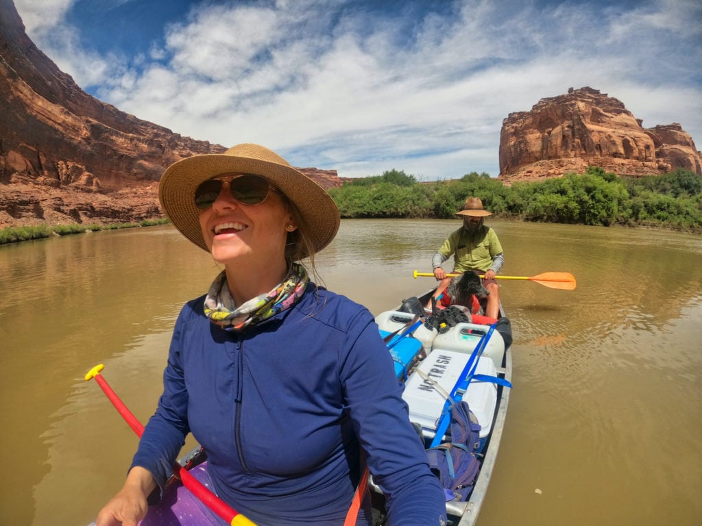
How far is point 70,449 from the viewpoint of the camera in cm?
334

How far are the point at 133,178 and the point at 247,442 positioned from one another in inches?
2231

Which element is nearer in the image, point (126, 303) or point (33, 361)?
point (33, 361)

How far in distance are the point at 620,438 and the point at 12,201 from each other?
37.6 metres

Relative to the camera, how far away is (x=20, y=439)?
351cm

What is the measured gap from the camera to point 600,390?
4.26 meters

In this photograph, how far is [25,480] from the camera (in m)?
3.00

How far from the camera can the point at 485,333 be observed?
404 cm

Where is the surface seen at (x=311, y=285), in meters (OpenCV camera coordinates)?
(-0.15, 0.08, 1.40)

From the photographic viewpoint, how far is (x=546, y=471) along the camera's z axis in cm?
300

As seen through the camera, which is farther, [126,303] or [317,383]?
[126,303]

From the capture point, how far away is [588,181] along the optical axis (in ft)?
106

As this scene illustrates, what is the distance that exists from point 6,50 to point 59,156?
947 centimetres

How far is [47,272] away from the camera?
11.6 m

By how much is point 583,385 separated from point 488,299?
63.6 inches

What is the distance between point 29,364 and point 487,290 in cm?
652

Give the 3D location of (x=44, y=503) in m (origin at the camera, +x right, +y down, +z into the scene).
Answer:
(-2.30, 1.80, 2.77)

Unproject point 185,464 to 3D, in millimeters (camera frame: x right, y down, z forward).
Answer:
(-876, 1068, 1957)

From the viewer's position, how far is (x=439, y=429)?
7.64 ft

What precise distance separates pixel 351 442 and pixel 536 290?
29.2 ft

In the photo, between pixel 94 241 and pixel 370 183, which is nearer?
pixel 94 241

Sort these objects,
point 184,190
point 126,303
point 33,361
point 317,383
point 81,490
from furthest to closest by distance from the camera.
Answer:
point 126,303 → point 33,361 → point 81,490 → point 184,190 → point 317,383

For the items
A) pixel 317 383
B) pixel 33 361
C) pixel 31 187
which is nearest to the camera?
pixel 317 383
